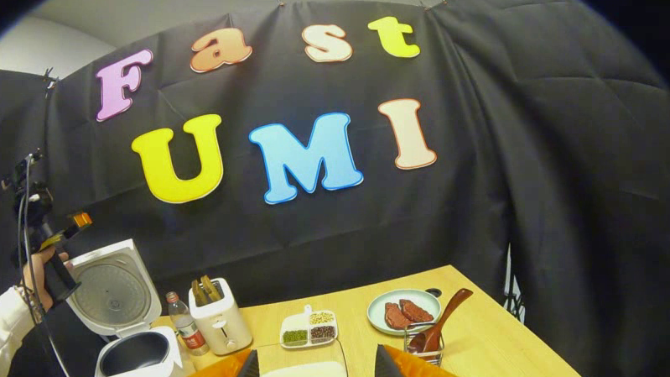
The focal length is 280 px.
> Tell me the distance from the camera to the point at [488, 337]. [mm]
Around 455 millimetres
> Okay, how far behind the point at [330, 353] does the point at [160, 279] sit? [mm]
Around 254 millimetres
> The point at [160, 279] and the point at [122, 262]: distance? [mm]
Around 450 millimetres
